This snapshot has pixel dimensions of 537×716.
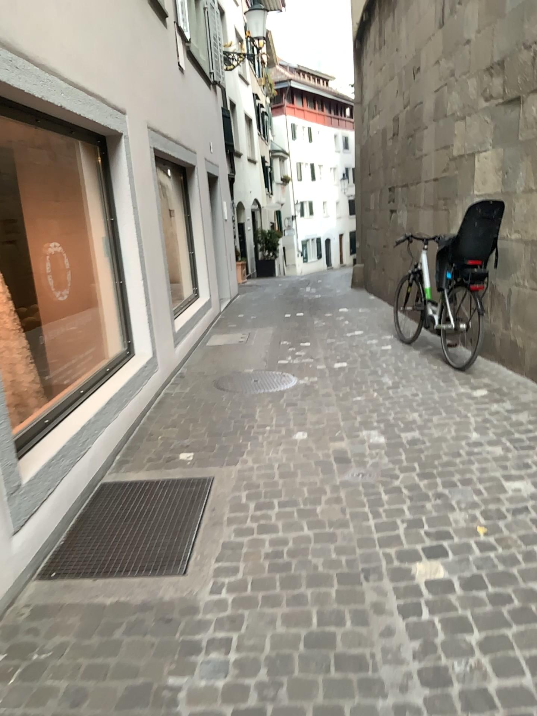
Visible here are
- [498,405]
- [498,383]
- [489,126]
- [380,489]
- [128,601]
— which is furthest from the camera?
[489,126]

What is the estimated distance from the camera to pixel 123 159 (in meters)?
4.52

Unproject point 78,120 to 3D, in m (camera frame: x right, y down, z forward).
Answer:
(-1.15, -1.41, 3.62)

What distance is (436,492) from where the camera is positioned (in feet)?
9.70

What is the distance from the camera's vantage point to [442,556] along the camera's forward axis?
2443 mm

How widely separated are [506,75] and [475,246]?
131 centimetres

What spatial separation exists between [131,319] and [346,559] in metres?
2.97

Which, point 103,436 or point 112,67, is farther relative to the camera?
point 112,67

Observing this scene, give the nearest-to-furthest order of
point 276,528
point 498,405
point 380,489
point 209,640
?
1. point 209,640
2. point 276,528
3. point 380,489
4. point 498,405

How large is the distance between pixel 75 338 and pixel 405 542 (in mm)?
2351

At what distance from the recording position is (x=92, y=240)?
13.9ft

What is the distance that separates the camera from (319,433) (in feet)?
12.9

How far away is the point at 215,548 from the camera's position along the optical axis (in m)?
2.67

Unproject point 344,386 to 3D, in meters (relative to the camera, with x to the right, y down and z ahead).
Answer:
(0.60, 0.24, 4.89)

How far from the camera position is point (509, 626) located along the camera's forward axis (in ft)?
6.68

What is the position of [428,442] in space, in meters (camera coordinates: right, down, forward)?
(0.94, 0.51, 3.59)

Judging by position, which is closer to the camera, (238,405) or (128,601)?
(128,601)

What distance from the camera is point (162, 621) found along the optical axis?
87.5 inches

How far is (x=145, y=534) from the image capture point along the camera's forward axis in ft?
9.29

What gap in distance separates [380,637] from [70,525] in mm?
1620

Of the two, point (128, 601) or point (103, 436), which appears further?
point (103, 436)

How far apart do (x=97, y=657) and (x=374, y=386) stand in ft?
10.5

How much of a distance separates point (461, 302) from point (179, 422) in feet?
7.99
